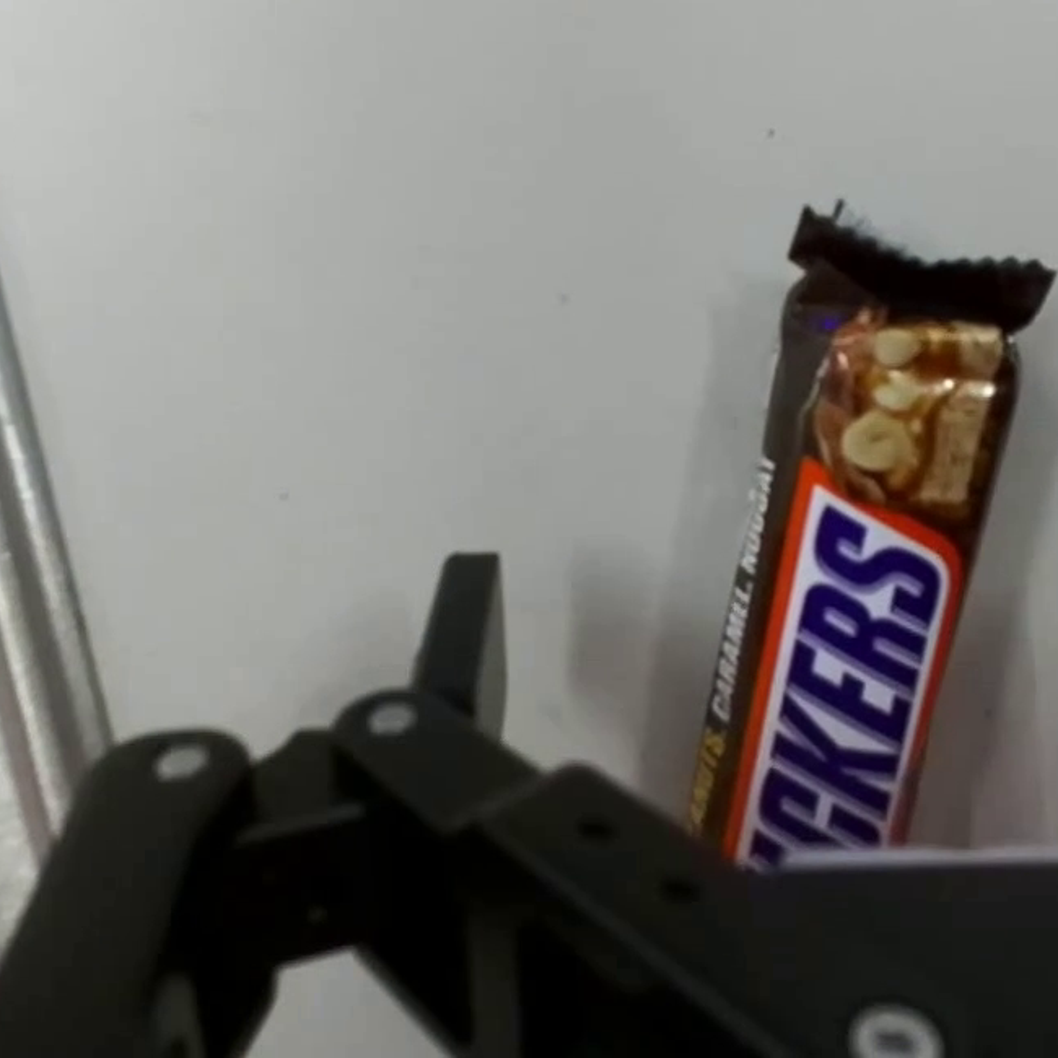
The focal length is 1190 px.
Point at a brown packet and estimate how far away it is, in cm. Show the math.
Location: (894, 360)
Edge pixels: (749, 523), (964, 581)
Size in the image = sqrt((964 - 749)^2 + (581 - 523)^2) = 223 px
True size: about 2.9 cm
Distance from the camera = focal length * true size / size in the image = 1190 * 2.9 / 223 = 15.5 cm
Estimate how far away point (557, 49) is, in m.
0.16
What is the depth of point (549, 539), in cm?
17.8
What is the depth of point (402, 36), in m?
0.16
